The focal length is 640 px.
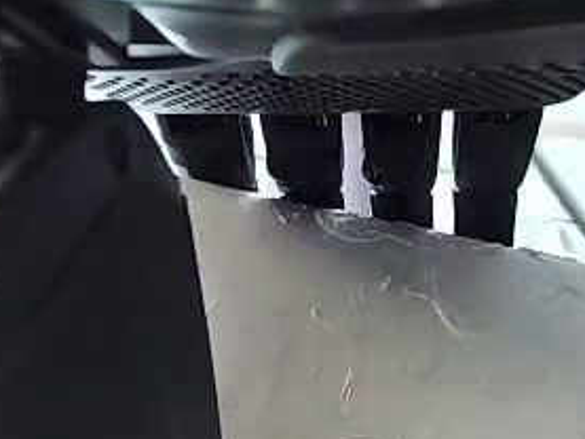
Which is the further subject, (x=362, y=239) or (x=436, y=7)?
(x=362, y=239)

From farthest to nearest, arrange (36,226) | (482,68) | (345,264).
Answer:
(345,264), (482,68), (36,226)

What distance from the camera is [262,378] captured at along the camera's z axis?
9.6 centimetres

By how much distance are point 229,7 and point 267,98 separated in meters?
0.040

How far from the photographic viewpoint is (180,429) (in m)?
0.068

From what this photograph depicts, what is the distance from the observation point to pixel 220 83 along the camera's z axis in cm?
8.9

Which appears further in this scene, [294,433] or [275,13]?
[294,433]

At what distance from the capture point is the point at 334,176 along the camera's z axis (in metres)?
0.133

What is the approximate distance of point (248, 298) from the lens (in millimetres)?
103

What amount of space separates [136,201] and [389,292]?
0.055 metres

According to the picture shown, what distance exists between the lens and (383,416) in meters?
0.093

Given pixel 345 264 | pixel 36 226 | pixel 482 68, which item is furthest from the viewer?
pixel 345 264

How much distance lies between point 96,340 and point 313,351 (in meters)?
0.046

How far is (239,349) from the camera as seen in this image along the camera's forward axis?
9.8cm

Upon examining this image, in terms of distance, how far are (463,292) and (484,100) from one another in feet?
0.107

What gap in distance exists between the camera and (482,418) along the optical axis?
9.3 cm

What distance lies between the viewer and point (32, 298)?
5.3cm

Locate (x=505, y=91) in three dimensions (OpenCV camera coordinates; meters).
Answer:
(0.032, -0.019, 0.091)

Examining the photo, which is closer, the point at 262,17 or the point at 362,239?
the point at 262,17

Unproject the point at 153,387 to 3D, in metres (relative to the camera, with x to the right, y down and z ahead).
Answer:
(-0.013, 0.016, 0.065)

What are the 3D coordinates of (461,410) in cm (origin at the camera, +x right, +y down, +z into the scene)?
(2.5, 2.8, 9.3)

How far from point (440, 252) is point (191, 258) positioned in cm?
5.4
